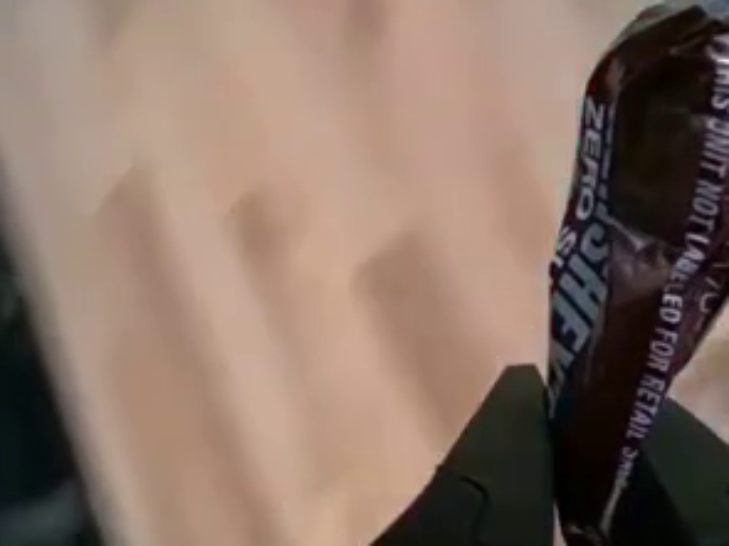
Q: Tell me which of the surface at x=139, y=169 and the dark brown mini chocolate bar at x=658, y=193 is more distant from the lens.
A: the surface at x=139, y=169
Q: I want to know how far the dark brown mini chocolate bar at x=658, y=193 is from the surface at x=159, y=228.
A: 37.1 cm
Q: Taking depth into account, what's the distance between the surface at x=235, y=122 and the surface at x=211, y=102?
A: 2.0 cm
Q: Which object lies further away from the lens, the surface at x=211, y=102 or the surface at x=33, y=334?
A: the surface at x=33, y=334
Q: How far does the surface at x=250, y=297 sit from the surface at x=142, y=453?
A: 9.9 cm
